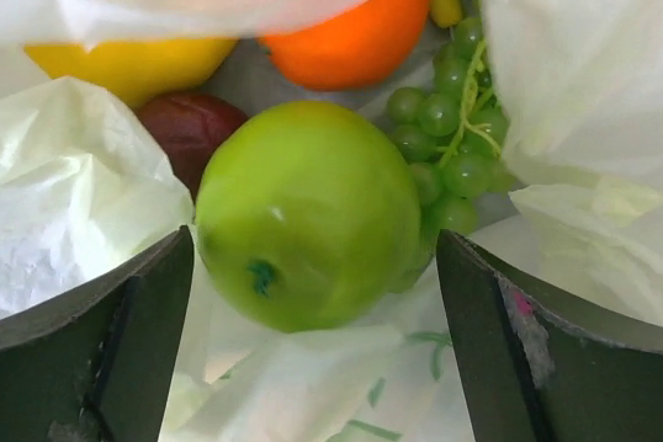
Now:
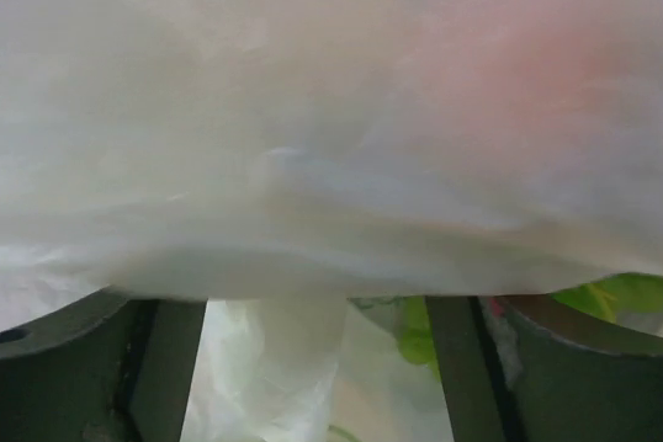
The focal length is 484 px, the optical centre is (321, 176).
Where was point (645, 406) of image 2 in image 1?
on the gripper
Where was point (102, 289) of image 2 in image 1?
on the gripper
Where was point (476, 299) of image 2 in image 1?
on the gripper
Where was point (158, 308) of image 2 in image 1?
on the gripper
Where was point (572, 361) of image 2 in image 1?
on the gripper
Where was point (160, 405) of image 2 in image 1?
on the gripper
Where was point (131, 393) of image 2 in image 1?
on the gripper
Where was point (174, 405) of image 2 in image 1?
on the gripper
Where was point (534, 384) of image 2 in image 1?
on the gripper
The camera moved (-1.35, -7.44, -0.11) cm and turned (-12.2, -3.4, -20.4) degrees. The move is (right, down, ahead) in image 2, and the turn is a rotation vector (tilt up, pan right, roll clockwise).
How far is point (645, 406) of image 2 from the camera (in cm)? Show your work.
Match in image 1: it moves with the camera, so can't triangulate
Depth by eye ≈ 5.1 cm
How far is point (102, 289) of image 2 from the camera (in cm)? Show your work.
Match in image 1: it moves with the camera, so can't triangulate
Depth by eye ≈ 9.8 cm
